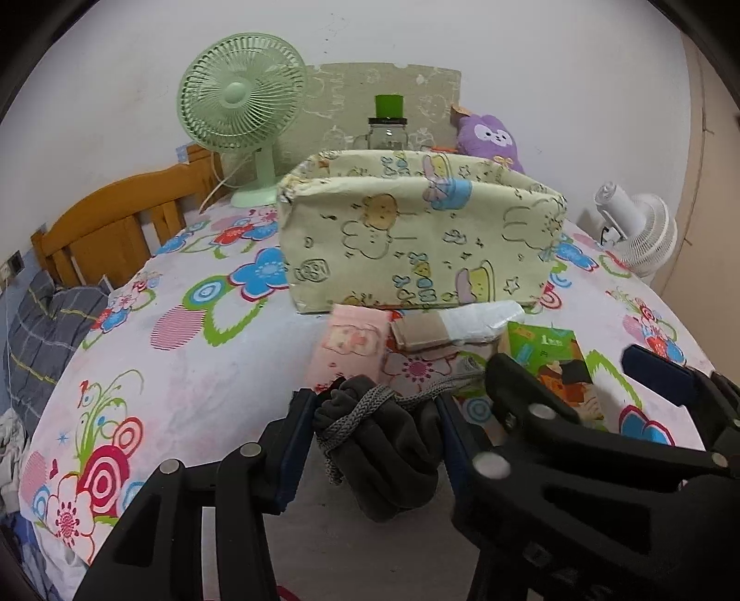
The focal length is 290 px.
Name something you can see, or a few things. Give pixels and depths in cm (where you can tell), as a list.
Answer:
- wooden headboard [116,226]
- dark grey drawstring pouch [384,458]: 9.2 cm

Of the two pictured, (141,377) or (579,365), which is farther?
(141,377)

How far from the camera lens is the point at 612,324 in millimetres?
200

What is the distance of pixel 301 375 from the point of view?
17.0 cm

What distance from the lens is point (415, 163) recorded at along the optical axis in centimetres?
26.8

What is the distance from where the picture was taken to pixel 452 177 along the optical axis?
276mm

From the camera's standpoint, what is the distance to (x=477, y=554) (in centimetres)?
8.8

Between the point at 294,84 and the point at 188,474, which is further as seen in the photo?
the point at 294,84

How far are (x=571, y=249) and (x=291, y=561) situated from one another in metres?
0.44

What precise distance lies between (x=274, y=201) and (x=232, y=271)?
0.24m

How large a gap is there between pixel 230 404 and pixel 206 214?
464 mm

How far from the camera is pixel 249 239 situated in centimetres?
33.3

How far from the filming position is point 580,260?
0.30m

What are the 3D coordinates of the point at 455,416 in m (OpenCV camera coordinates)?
(0.027, 0.031, 0.088)

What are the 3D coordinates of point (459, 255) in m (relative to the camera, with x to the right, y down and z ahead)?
(0.058, -0.045, 0.181)

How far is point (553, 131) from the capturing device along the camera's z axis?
52.1cm

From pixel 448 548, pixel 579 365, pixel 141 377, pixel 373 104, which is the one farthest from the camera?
pixel 373 104

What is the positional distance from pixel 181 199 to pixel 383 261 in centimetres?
68.3
